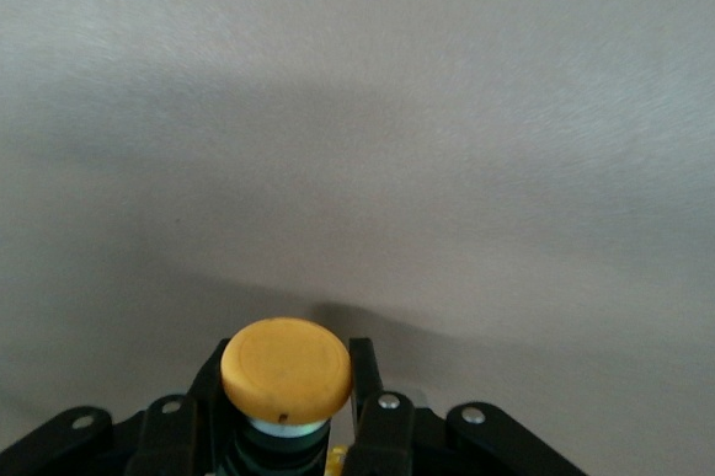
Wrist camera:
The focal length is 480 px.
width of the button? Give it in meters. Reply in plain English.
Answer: About 0.036 m.
